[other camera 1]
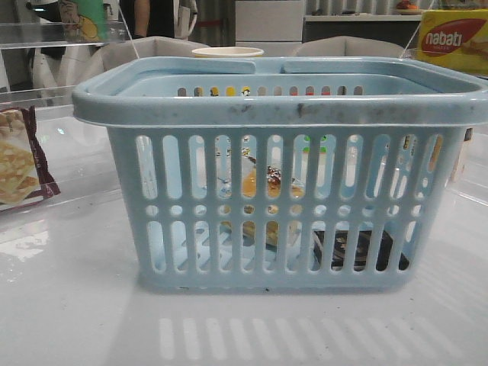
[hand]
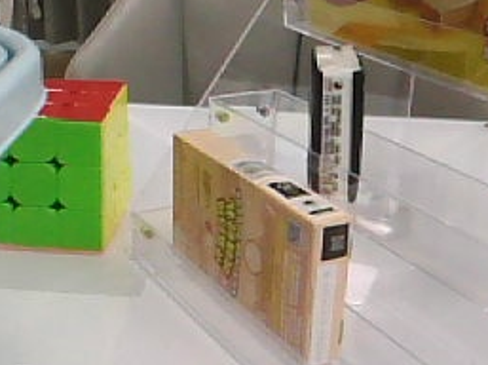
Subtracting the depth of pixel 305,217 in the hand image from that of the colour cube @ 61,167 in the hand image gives 5.0 in.
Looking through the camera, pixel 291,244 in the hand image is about 18.5 in away.
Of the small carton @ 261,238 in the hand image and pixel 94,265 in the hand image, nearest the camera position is the small carton @ 261,238 in the hand image.
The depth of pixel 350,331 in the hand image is 20.6 in.
